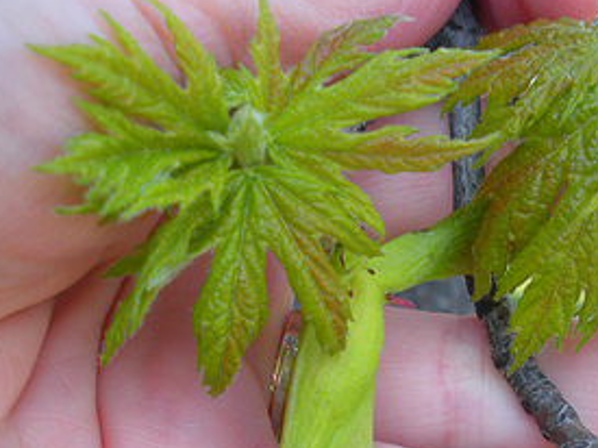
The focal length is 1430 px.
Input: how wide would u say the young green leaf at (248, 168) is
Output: 5.1cm
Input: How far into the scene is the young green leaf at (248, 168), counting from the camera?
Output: 16.6cm
